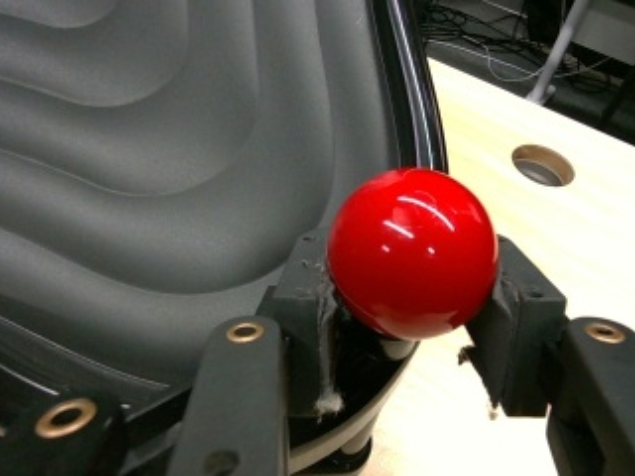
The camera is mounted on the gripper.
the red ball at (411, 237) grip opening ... 33 millimeters.
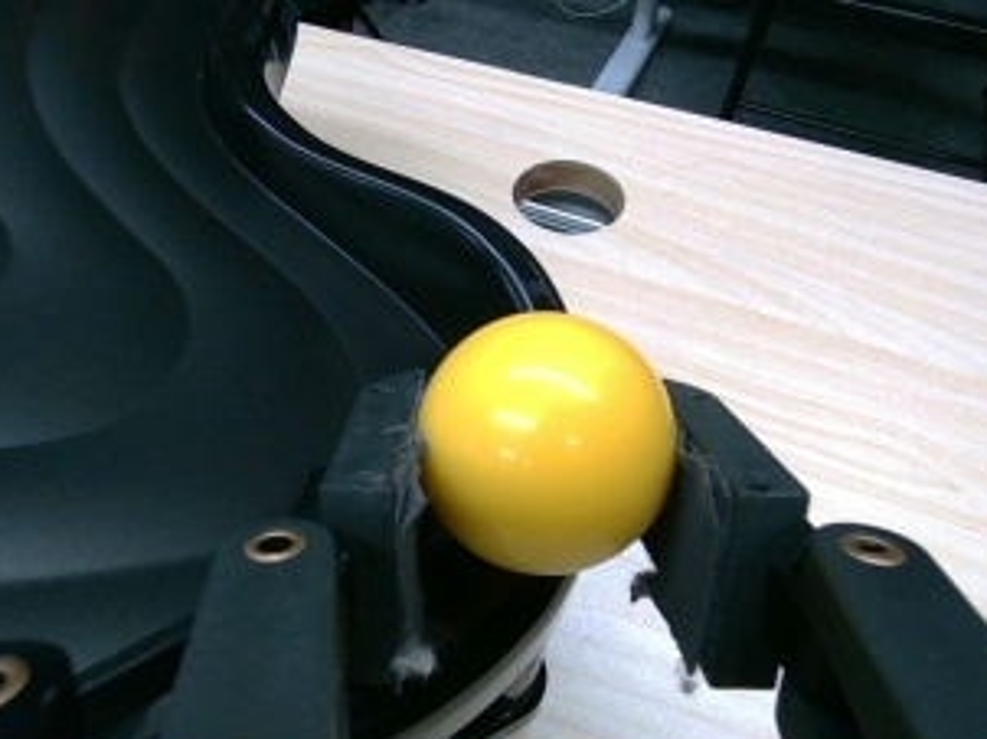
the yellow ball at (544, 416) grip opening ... 30 millimeters.
